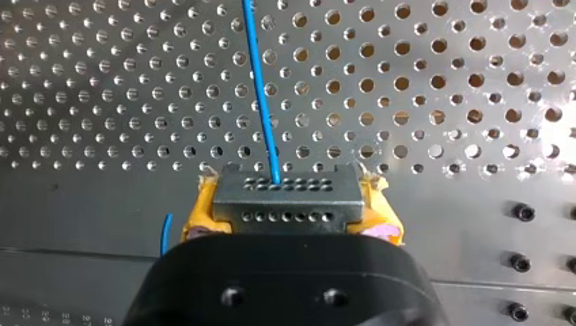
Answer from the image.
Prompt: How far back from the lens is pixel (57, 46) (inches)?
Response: The camera is 11.7 in from pixel (57, 46).

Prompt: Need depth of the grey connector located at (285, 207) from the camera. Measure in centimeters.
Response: It's 11.5 cm away.

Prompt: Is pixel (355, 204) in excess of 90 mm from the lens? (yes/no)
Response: Yes

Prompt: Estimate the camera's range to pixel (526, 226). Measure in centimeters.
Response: Approximately 25.3 cm.

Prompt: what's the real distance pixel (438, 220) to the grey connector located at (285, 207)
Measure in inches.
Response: Just about 7.1 in.

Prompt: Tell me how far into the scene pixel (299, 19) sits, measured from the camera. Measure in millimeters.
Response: Close to 254 mm.

